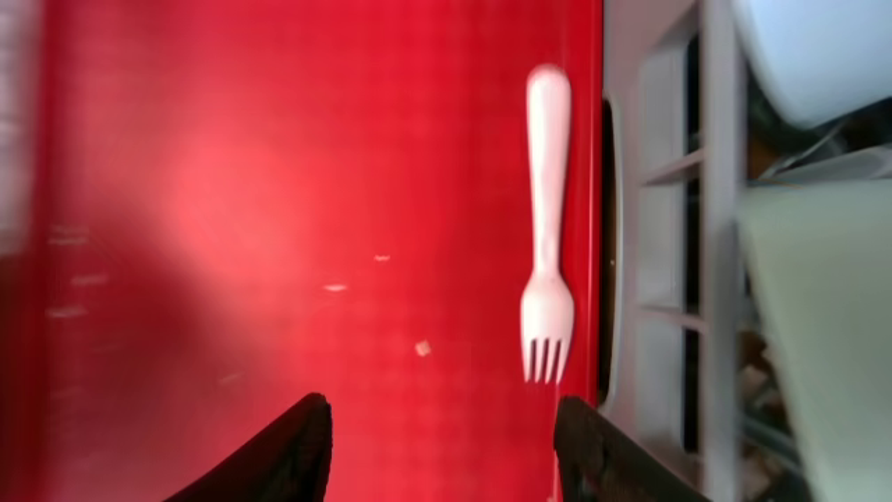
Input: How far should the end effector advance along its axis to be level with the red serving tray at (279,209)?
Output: 0.157 meters
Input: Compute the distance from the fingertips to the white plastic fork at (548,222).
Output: 0.152 meters
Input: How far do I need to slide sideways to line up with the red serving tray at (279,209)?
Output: Left: 0.088 meters
